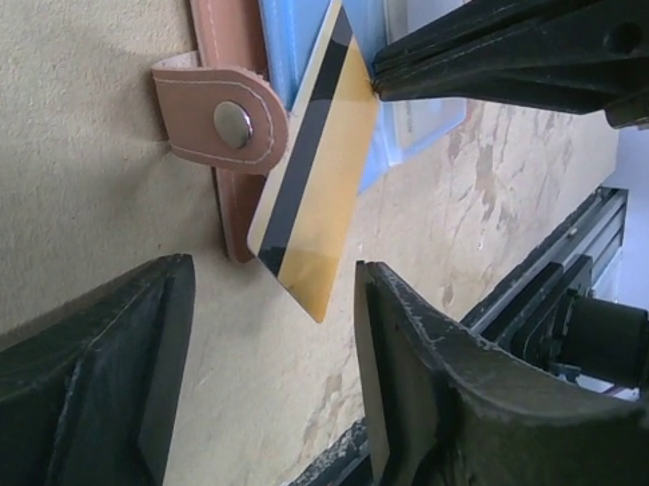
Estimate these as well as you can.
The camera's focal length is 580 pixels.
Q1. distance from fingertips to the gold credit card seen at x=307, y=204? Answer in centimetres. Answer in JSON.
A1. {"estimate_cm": 2}

